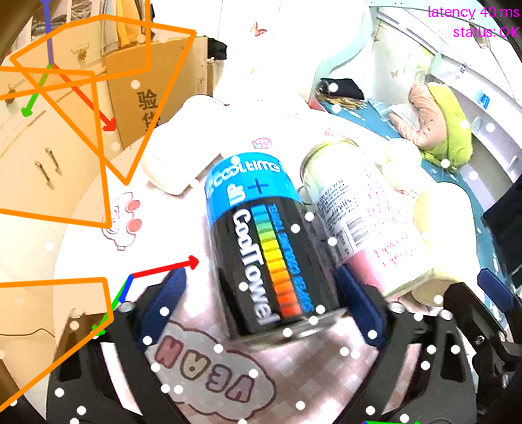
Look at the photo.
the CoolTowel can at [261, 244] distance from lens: 89 mm
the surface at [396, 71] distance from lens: 1147 mm
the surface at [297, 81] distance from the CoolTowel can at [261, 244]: 1643 mm
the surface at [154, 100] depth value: 719 mm
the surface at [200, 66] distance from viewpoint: 730 mm
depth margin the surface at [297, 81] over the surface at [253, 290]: 1255 mm
